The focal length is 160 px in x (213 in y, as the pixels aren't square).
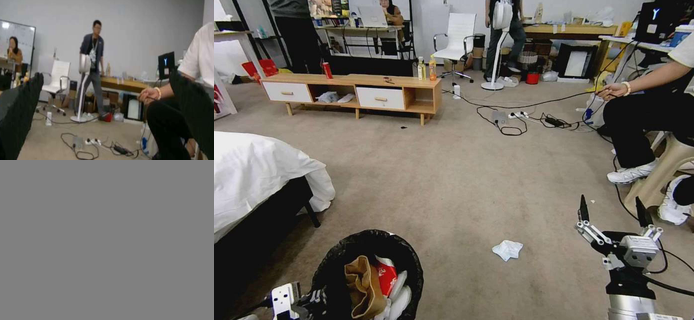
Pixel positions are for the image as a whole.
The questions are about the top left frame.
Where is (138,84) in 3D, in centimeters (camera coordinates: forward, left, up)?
(377.8, -74.4, -7.6)

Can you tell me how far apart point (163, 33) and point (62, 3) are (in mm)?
3181

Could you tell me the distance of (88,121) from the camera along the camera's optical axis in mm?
3047

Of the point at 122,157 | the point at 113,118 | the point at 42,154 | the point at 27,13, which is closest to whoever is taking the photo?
the point at 42,154

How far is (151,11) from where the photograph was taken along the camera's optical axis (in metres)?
4.943

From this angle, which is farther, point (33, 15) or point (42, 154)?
point (33, 15)

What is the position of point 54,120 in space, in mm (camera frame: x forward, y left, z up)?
(2725, 936, -539)

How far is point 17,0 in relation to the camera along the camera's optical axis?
4408mm

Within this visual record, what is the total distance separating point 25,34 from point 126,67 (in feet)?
9.891

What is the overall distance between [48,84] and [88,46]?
47.26 inches

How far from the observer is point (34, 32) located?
4321 mm

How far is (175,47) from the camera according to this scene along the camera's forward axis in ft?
16.478

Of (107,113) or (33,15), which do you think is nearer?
(107,113)

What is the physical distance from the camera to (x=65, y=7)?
15.102 feet

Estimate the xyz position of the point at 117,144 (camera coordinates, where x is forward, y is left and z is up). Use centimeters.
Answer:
(215.2, -13.9, -66.5)

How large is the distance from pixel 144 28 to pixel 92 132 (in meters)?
3.332

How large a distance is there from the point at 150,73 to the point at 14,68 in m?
3.703

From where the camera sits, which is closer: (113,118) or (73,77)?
(113,118)

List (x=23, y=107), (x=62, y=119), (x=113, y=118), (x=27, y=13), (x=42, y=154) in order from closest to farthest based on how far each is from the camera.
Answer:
(x=23, y=107) < (x=42, y=154) < (x=62, y=119) < (x=113, y=118) < (x=27, y=13)

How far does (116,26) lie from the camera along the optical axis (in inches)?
188.67

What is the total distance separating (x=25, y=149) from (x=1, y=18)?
406.5 centimetres

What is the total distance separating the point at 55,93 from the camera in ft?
9.587

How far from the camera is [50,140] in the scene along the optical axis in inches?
73.85
